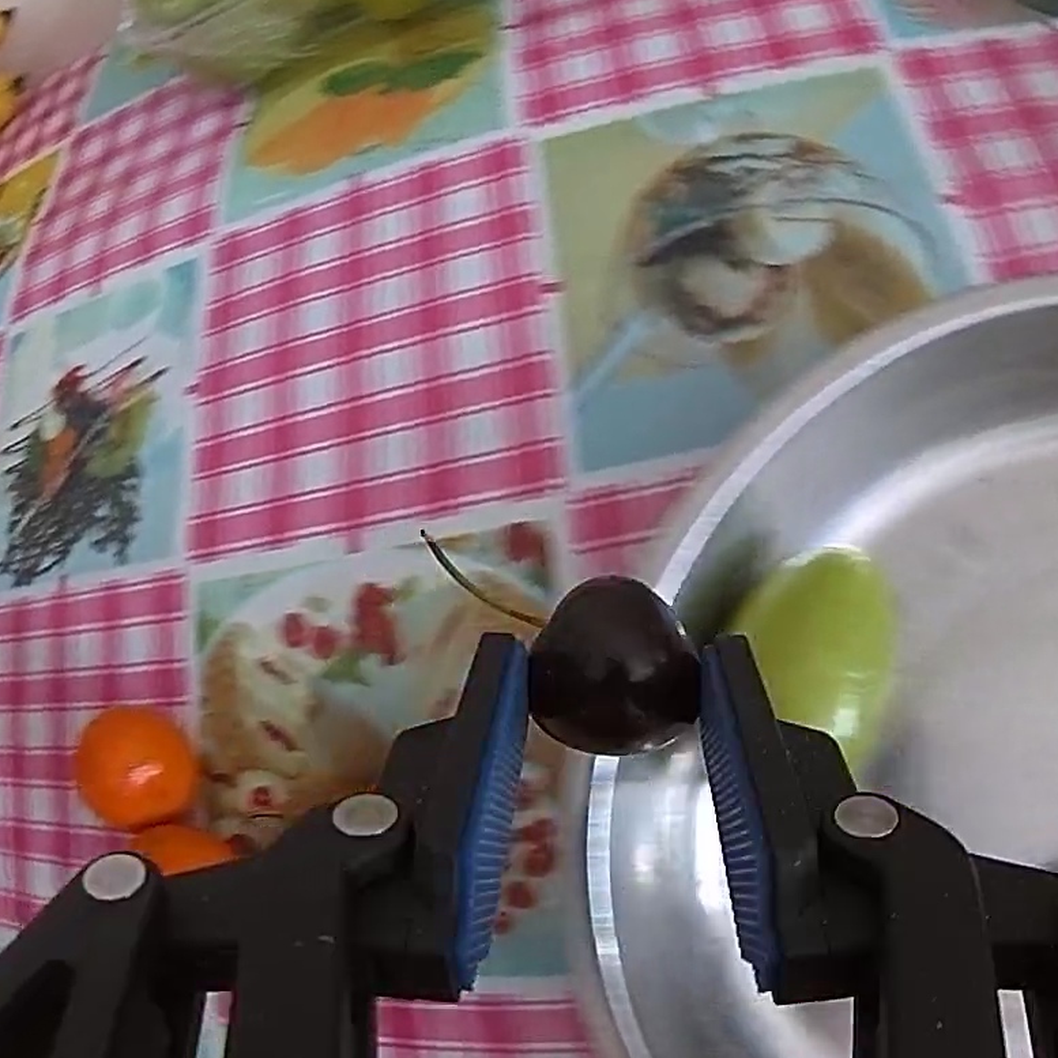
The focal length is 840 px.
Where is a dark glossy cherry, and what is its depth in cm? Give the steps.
Pixel: (610, 666)
Endpoints: (614, 576), (614, 755)
Apparent size = 755 - 576 = 179 px
True size ≈ 2.8 cm
Depth = focal length × true size / apparent size = 840 × 2.8 / 179 = 13.1 cm
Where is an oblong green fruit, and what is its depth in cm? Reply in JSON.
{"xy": [825, 650], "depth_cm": 15.7}
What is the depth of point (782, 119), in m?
0.245
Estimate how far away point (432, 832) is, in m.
0.078
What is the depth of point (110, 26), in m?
0.387
